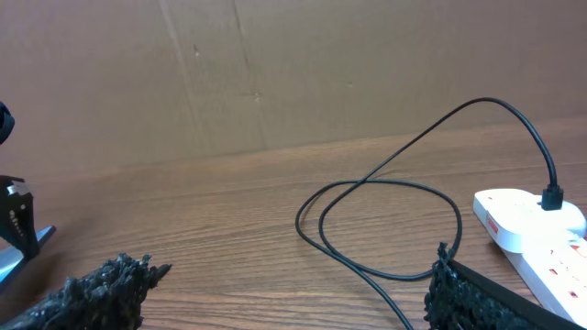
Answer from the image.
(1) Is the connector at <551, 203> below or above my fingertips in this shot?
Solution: Above
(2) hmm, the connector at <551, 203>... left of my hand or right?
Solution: Right
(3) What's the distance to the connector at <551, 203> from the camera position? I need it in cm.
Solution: 26.3 centimeters
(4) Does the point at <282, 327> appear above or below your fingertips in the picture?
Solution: Below
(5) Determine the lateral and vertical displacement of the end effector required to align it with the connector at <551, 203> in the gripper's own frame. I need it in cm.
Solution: Right by 23.2 centimeters, down by 7.0 centimeters
